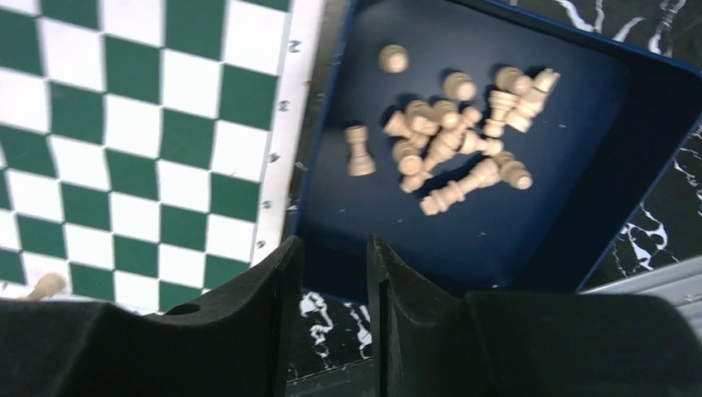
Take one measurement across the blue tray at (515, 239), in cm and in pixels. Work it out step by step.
Physical span ≈ 19.1 cm
Edge pixels: (322, 122), (633, 209)
Span in pixels = sqrt((633 - 322)^2 + (209 - 122)^2) = 323 px
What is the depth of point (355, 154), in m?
0.23
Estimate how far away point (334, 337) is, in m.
0.33
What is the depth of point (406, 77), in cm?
22.4
